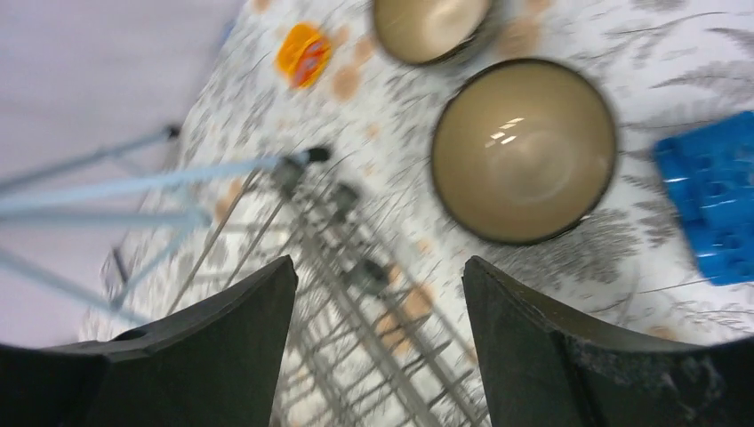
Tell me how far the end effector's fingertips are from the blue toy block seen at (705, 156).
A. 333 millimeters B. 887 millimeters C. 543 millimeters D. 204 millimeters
D. 204 millimeters
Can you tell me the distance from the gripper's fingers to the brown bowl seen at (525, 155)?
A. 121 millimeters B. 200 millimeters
B. 200 millimeters
